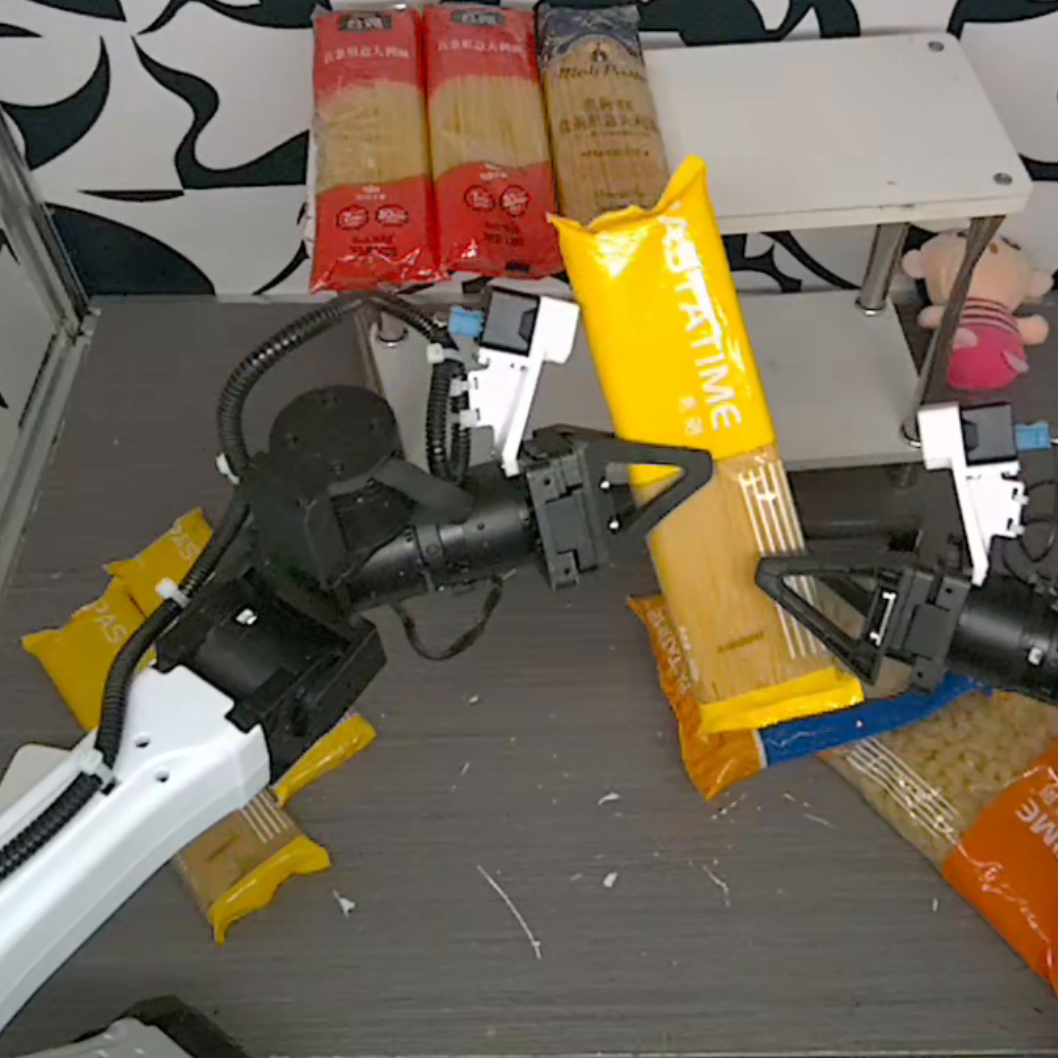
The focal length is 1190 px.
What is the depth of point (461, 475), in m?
0.589
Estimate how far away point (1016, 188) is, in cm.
82.4
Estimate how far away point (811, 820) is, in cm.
89.4
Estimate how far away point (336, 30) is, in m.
0.899
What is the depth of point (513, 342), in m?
0.585
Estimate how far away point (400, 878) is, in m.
0.865
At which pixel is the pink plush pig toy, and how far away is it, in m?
(1002, 325), 1.147 m
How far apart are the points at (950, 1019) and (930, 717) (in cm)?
20.4
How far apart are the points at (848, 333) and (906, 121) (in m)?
0.302
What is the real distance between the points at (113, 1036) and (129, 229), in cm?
81.4
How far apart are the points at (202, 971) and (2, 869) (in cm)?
43.9
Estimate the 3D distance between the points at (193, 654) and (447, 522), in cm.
13.0
